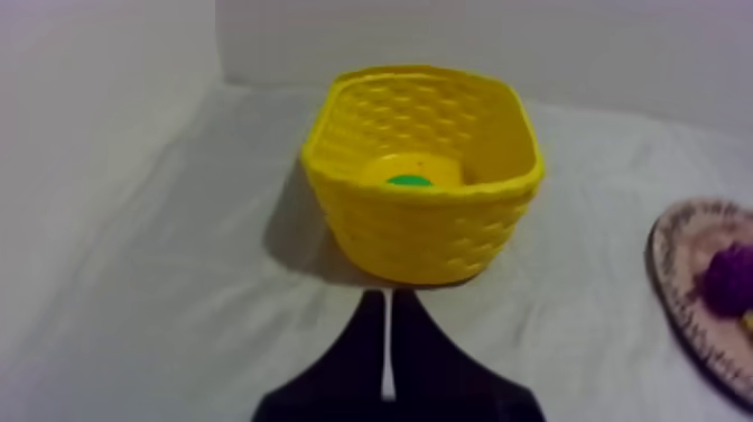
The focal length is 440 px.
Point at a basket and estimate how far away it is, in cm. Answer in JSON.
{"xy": [424, 202], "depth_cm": 29.1}
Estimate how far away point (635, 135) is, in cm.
59.8
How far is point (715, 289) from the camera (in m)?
0.324
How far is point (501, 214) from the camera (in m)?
0.312
